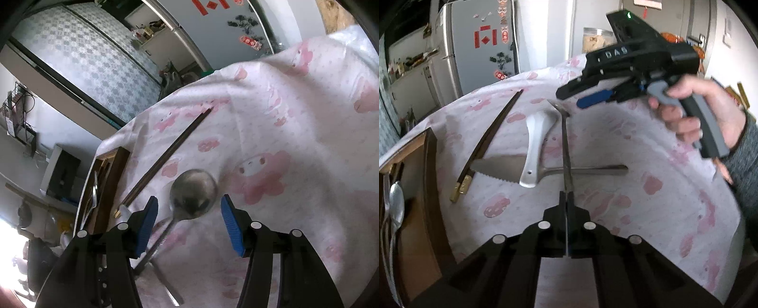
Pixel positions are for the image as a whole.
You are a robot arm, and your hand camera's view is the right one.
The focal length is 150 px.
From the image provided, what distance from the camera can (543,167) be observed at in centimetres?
16.1

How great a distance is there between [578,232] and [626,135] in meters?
0.174

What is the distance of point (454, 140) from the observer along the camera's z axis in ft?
0.593

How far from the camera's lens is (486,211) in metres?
0.120

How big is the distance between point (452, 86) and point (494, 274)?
85.2cm

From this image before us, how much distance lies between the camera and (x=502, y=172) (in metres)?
0.151

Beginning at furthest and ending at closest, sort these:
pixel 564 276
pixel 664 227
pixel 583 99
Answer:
pixel 583 99, pixel 664 227, pixel 564 276

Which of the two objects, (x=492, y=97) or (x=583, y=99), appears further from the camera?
(x=492, y=97)

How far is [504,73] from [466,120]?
0.714 meters

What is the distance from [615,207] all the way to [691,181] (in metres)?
0.136

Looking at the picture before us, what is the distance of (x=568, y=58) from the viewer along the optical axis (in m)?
0.780

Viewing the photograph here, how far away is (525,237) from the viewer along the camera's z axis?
6.5 centimetres

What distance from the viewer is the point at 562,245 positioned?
65 millimetres

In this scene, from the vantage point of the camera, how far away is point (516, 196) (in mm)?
134

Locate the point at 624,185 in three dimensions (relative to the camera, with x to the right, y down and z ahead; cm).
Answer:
(6.1, 3.4, 15.1)

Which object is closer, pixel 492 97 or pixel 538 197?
pixel 538 197

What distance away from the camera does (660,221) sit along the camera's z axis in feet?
0.401

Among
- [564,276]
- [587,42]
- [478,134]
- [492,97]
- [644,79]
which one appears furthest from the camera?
[587,42]

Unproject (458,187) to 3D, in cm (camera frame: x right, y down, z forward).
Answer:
(-12.0, 3.5, 12.7)

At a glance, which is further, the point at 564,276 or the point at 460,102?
the point at 460,102

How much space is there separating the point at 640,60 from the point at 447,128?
1.002ft

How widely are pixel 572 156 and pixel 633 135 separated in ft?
0.356

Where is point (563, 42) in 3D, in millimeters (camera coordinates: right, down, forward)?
(-27, -647, 678)
